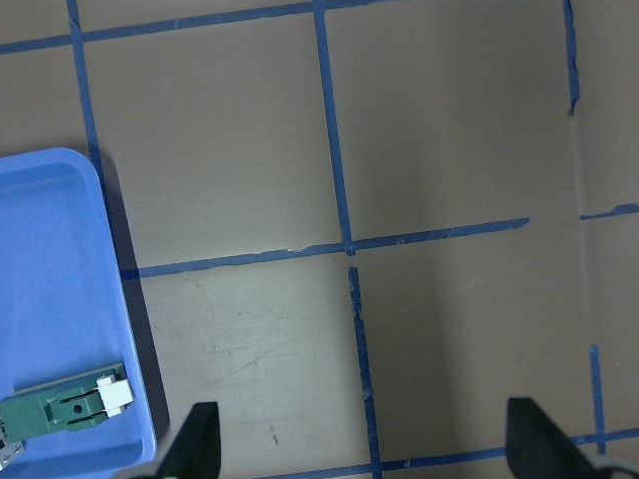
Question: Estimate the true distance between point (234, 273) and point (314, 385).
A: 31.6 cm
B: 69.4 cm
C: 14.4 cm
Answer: C

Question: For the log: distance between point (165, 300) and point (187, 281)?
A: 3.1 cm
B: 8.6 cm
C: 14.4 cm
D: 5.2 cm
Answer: A

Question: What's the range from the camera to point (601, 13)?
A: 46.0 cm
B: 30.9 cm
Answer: A

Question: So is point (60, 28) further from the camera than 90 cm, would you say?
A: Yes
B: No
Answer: B

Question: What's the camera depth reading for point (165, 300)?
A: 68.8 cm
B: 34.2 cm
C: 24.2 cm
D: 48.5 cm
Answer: D

